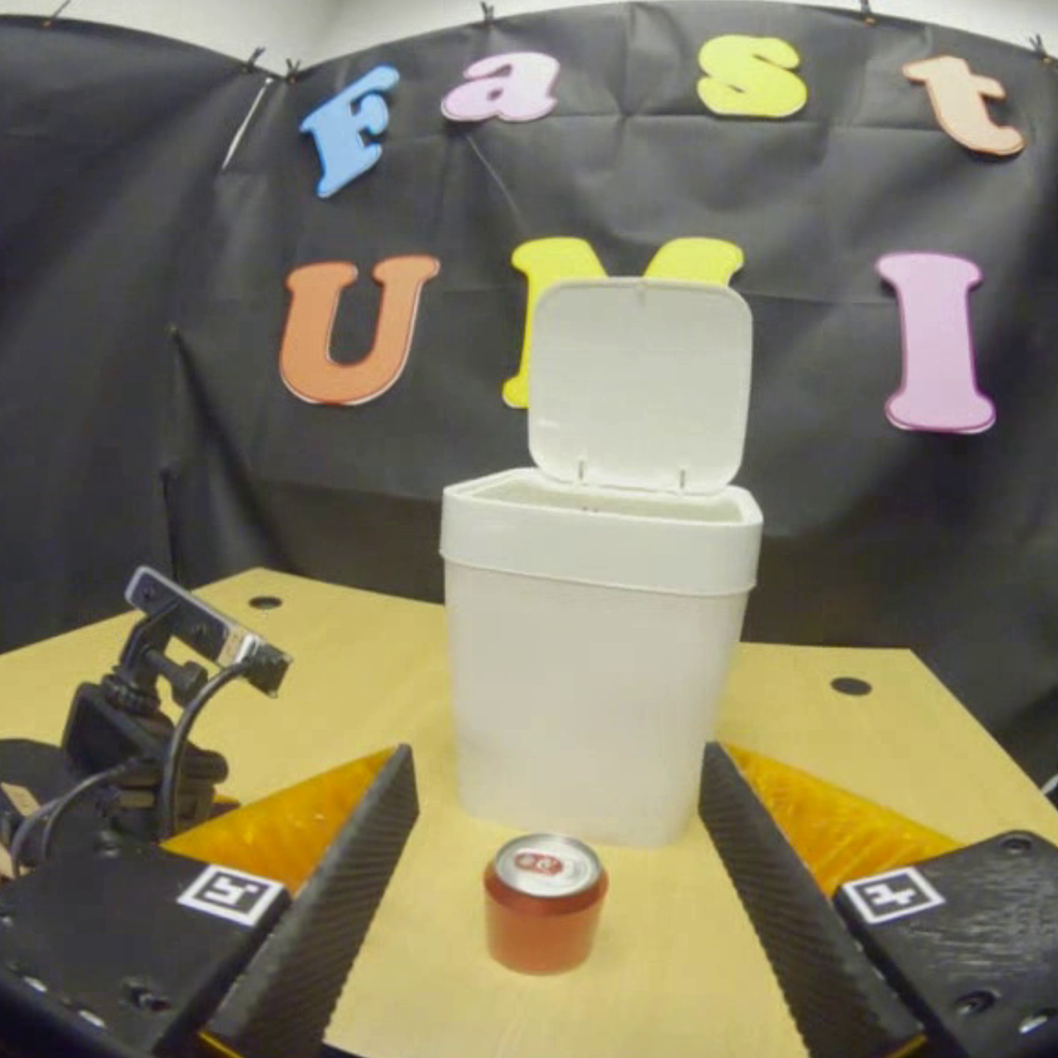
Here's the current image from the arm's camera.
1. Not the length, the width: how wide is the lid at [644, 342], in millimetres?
196 millimetres
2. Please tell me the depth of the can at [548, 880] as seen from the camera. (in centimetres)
23.2 centimetres
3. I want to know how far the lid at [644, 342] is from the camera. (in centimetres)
48.8 centimetres
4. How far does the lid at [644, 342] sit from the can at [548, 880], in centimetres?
45.8 centimetres
